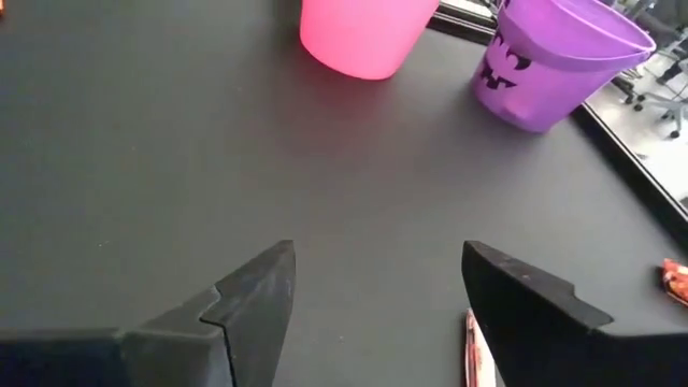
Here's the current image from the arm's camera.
d(the pinkish stick at pixel x=472, y=349, the surface at x=295, y=352) (cm) = 10
true distance the surface at x=58, y=258 to the surface at x=591, y=260 (cm) = 36
further back: the pinkish stick at pixel x=472, y=349 or the surface at x=58, y=258 = pinkish stick at pixel x=472, y=349
extra depth of the surface at x=277, y=80 over the surface at x=295, y=352 (cm) = 13
